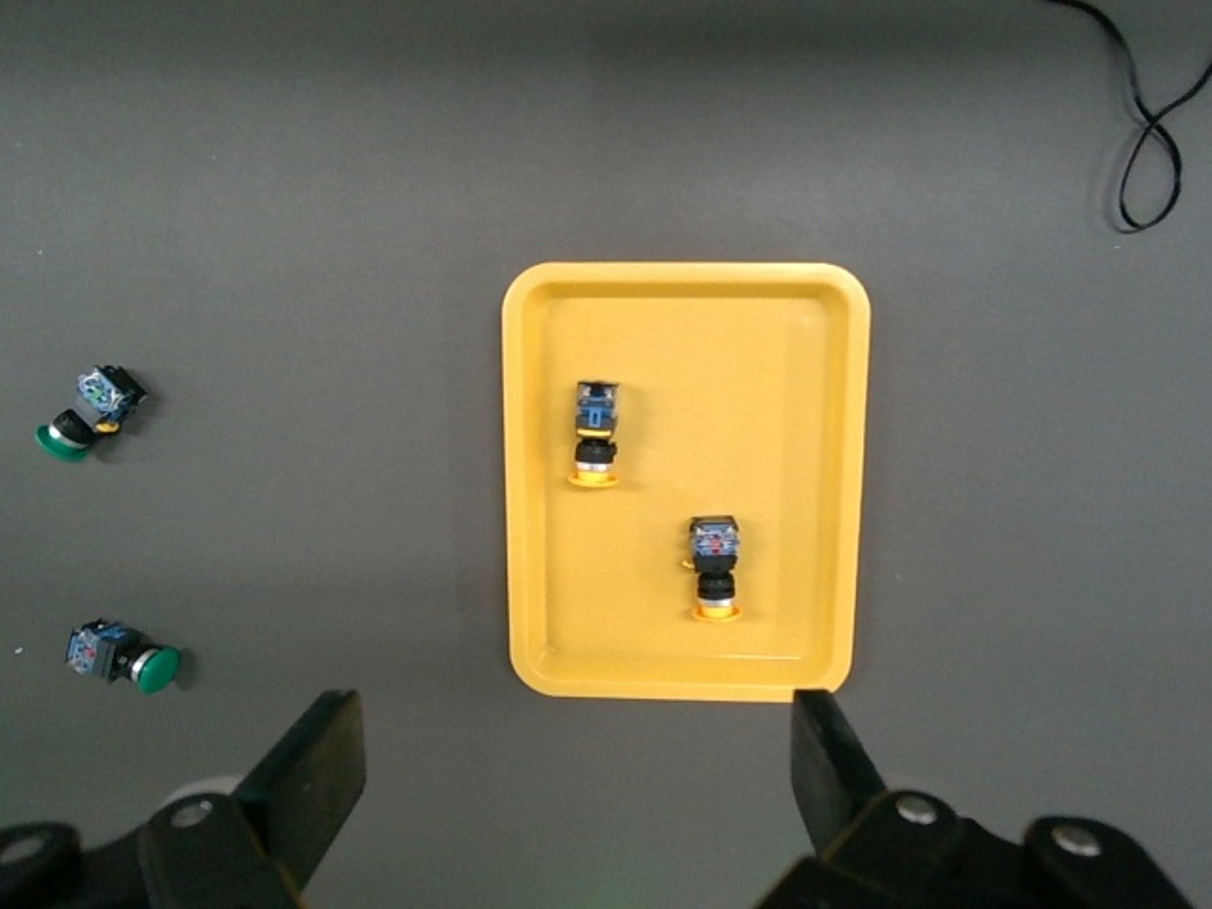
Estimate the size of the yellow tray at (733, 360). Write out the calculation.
Real size ≈ 33.2 cm
Edges: (685, 264), (685, 697)
Size in the image = 697 - 264 = 433 px
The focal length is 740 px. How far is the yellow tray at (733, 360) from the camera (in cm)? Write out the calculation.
Depth = focal length × real size / size in the image = 740 × 33.2 / 433 = 56.7 cm
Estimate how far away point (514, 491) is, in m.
0.558
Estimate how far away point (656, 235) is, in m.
0.552
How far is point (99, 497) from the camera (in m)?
0.615
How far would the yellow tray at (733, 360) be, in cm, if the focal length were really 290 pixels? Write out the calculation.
Depth = focal length × real size / size in the image = 290 × 33.2 / 433 = 22.2 cm
